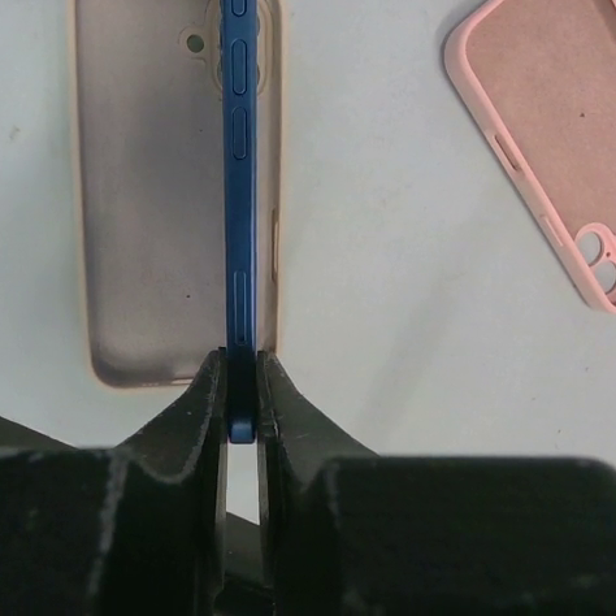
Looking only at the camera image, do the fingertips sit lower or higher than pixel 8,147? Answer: lower
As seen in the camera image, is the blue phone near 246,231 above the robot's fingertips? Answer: yep
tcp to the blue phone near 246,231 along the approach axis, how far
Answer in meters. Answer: 0.011
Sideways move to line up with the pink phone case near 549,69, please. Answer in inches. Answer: 5.1 to the right
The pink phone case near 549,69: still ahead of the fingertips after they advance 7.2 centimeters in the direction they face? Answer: yep
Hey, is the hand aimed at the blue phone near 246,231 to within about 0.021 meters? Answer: nope
